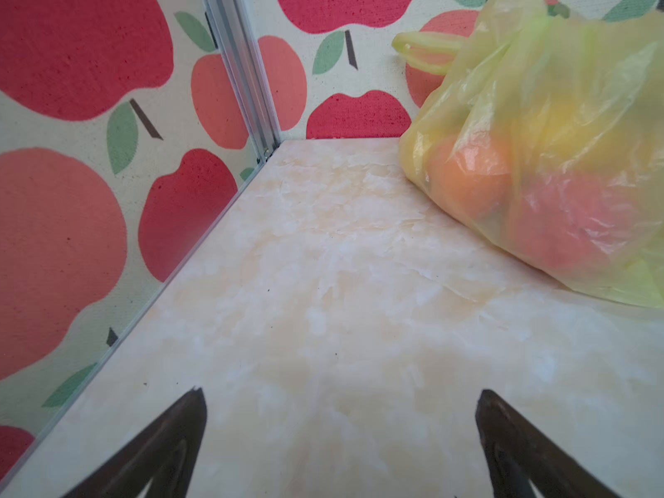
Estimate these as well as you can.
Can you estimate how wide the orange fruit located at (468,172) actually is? 65 millimeters
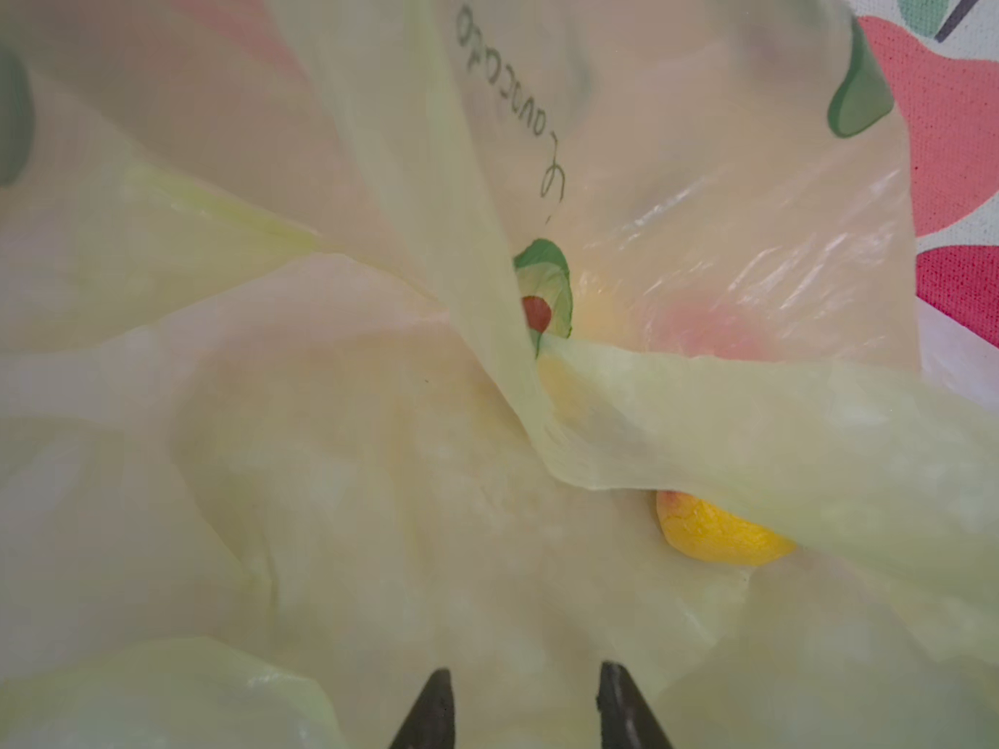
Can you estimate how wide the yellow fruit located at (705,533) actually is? 23 millimeters
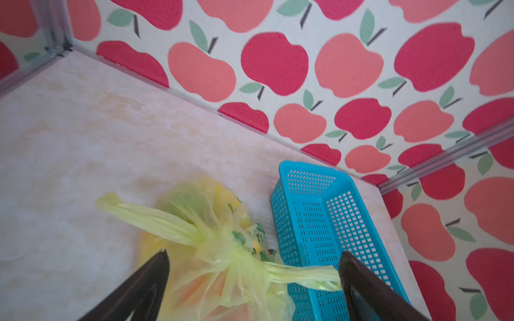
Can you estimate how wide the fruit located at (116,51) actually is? 56 millimeters
